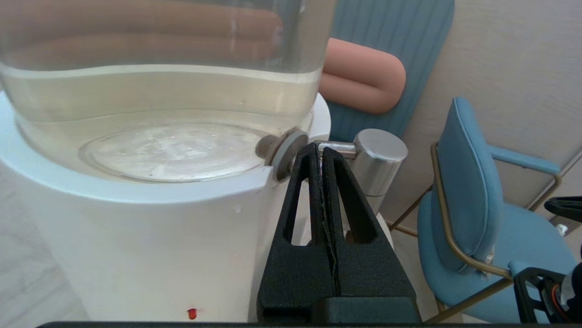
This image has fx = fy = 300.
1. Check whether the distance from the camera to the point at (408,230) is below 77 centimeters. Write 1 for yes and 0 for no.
0
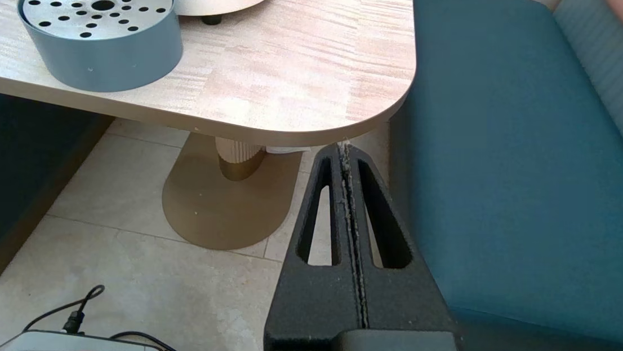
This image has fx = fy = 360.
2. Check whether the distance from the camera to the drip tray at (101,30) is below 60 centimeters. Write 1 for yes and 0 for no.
1
